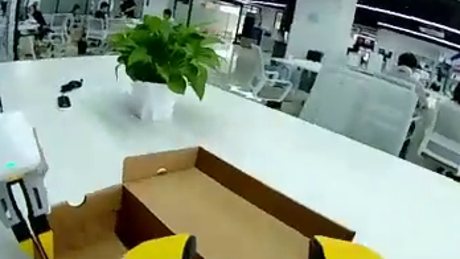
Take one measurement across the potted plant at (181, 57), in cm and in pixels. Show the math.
True size ≈ 25.6 cm
Edge pixels: (130, 77), (211, 47)
Size in the image = sqrt((211 - 130)^2 + (77 - 47)^2) = 86 px
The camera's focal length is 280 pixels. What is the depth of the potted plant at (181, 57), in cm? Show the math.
Depth = focal length * true size / size in the image = 280 * 25.6 / 86 = 83.3 cm
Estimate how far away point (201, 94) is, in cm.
84.9
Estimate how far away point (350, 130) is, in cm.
107.2
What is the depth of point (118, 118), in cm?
81.4
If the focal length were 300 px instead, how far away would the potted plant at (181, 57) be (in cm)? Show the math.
Depth = focal length * true size / size in the image = 300 * 25.6 / 86 = 89.3 cm
